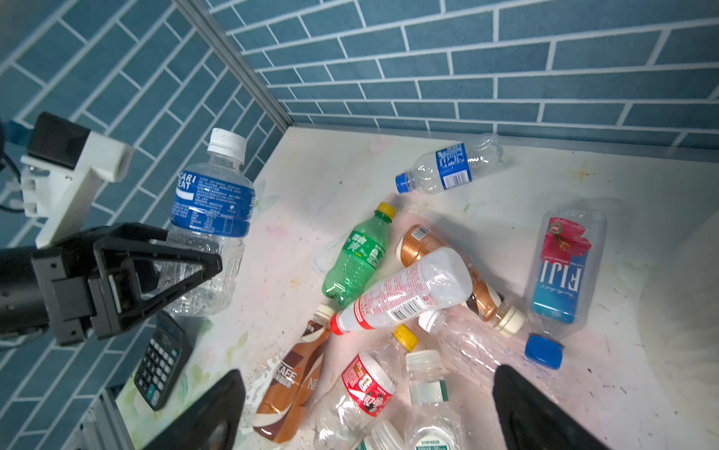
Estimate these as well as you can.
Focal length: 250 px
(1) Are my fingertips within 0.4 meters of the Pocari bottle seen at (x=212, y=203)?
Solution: Yes
